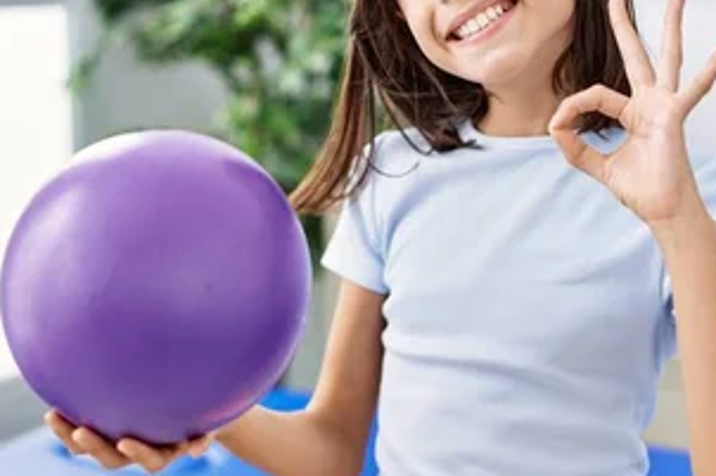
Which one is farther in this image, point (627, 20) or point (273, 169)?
point (273, 169)

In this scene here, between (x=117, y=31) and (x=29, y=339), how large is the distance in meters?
1.98

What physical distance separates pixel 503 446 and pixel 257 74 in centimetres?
177

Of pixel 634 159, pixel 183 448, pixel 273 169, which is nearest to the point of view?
pixel 634 159

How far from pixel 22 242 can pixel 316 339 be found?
1960mm

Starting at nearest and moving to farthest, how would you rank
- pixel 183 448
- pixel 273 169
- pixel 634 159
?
1. pixel 634 159
2. pixel 183 448
3. pixel 273 169

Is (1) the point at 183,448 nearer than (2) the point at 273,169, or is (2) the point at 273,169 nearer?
(1) the point at 183,448

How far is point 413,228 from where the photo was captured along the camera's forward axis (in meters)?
1.13

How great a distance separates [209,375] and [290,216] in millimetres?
147

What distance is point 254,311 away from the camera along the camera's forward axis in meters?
1.03

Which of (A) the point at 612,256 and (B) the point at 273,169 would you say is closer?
(A) the point at 612,256

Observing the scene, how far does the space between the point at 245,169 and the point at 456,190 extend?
0.55 feet

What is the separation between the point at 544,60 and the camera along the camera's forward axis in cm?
108

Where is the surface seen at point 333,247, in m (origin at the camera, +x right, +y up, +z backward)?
(-0.02, -0.01, -1.20)

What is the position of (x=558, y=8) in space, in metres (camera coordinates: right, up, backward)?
(0.15, 0.17, -1.05)

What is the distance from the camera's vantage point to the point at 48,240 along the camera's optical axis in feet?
3.38

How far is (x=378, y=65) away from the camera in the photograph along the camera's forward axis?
3.88 ft

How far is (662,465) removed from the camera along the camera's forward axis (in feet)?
5.96

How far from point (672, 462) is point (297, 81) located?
108 cm

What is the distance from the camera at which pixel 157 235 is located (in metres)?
1.01

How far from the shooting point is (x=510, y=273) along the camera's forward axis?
105 cm

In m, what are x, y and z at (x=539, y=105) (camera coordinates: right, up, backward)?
(0.14, 0.11, -1.11)

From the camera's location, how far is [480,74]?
3.43 feet
